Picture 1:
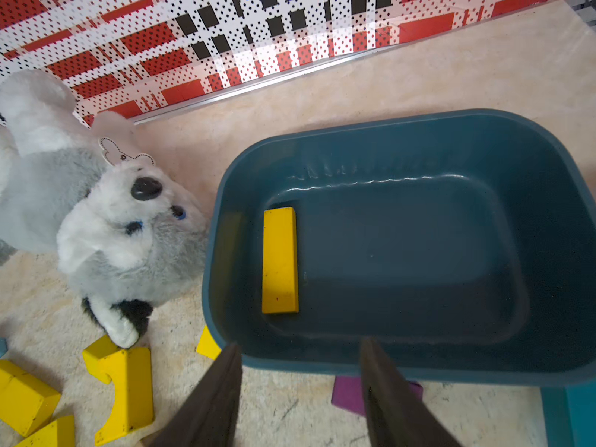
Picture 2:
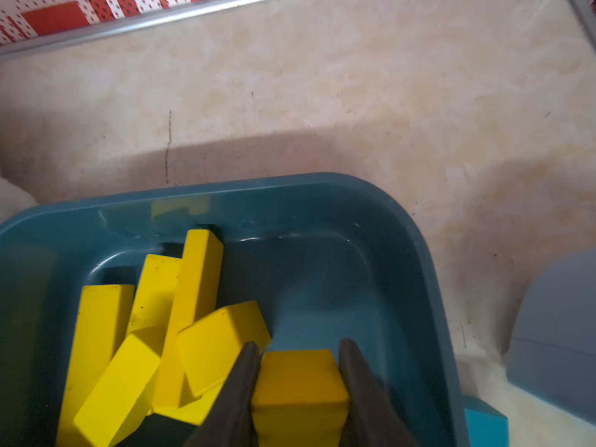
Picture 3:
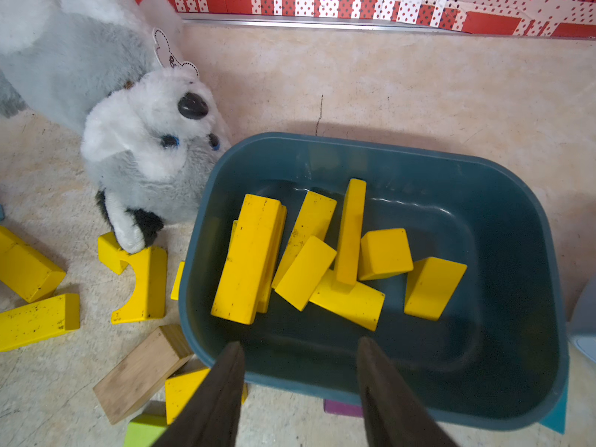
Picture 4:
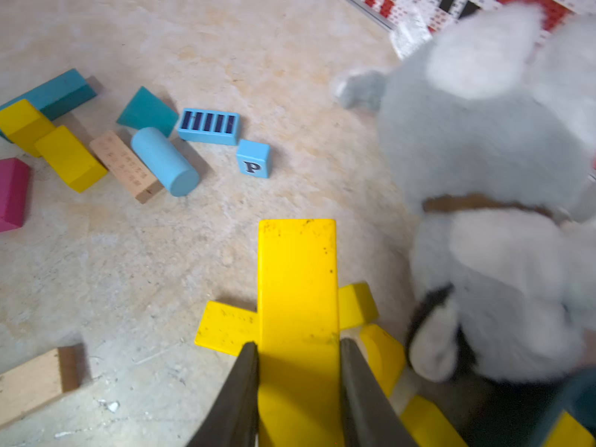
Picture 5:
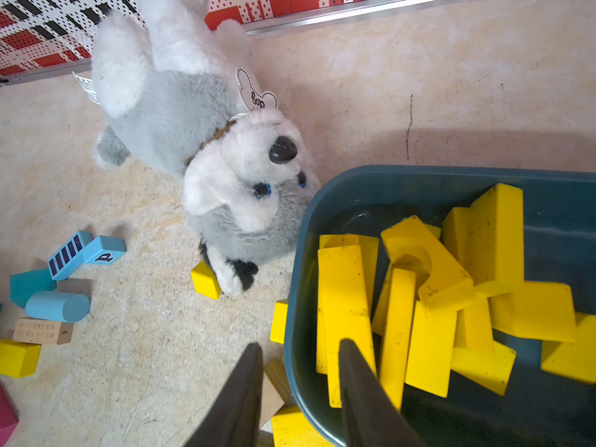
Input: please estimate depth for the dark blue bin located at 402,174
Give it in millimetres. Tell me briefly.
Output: Around 171mm.
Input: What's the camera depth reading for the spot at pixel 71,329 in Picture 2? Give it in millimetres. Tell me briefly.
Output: About 178mm.
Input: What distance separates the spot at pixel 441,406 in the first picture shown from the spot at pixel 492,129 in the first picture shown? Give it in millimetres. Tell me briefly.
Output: I'd say 195mm.
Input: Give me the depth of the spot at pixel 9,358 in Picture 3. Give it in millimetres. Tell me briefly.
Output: Its depth is about 220mm.
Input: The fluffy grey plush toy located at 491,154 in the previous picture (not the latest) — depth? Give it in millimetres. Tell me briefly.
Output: 158mm from the camera.
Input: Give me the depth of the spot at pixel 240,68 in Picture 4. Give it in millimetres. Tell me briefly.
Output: Its depth is about 301mm.
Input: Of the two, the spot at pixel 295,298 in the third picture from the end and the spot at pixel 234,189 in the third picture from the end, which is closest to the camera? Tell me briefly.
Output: Pretty sure it's the spot at pixel 295,298 in the third picture from the end.
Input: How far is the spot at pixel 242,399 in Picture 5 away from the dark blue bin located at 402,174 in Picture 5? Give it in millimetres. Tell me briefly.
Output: Estimated: 154mm.
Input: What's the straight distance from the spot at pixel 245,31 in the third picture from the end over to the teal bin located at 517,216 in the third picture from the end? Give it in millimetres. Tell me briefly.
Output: That's roughly 357mm.
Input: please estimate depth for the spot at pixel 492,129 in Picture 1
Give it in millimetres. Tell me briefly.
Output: 193mm or so.
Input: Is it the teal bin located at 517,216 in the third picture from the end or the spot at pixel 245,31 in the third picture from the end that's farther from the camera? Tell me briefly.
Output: It would be the spot at pixel 245,31 in the third picture from the end.
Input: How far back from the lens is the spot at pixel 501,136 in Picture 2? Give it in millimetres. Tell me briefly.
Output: I'd estimate 192mm.
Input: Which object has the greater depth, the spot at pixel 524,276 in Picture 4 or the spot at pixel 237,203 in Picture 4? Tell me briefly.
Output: The spot at pixel 237,203 in Picture 4, it's more distant.
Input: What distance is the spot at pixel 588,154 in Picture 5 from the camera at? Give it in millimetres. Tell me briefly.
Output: It's roughly 199mm from the lens.
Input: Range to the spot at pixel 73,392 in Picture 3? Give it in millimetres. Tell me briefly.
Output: Looks like 210mm.
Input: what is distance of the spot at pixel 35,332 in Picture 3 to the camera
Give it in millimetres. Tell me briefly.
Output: I'd say 211mm.
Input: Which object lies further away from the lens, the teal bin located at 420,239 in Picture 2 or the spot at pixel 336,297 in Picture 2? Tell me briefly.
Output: the spot at pixel 336,297 in Picture 2
